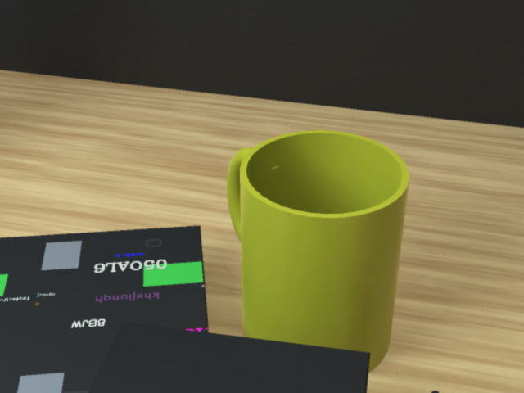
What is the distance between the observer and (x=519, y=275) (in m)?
0.468

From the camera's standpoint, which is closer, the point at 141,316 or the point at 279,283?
the point at 279,283

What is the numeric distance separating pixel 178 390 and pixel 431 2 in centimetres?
39.6

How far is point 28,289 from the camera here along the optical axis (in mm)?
414

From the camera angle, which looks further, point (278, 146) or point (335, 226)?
point (278, 146)

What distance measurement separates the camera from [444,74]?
2.016 ft

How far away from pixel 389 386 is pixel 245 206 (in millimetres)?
117

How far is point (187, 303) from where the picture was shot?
0.405 metres

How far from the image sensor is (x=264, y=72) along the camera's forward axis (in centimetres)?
65.0

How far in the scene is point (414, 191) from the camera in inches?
21.42

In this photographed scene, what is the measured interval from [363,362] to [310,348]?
2.1 centimetres

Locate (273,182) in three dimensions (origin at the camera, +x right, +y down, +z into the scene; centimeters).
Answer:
(0.6, -0.7, 41.0)

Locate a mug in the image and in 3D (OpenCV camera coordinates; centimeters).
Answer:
[314,253], at (2.3, 2.5, 35.1)

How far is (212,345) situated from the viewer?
0.310 m

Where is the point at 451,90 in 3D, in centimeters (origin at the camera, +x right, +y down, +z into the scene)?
(14.7, -8.2, 62.0)

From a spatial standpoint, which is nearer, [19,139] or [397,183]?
[397,183]

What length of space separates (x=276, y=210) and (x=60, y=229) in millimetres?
209

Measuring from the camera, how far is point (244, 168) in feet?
1.229
